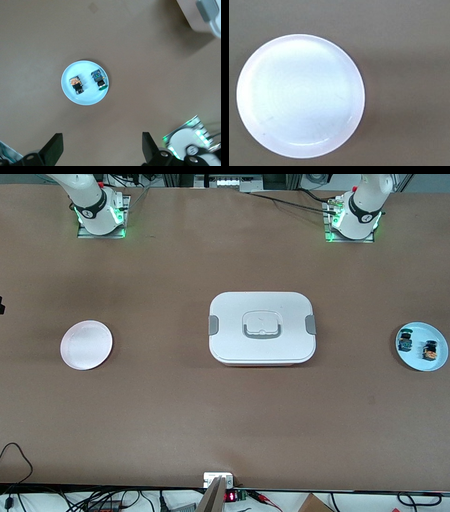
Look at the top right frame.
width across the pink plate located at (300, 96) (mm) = 185
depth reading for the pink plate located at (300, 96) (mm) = 543
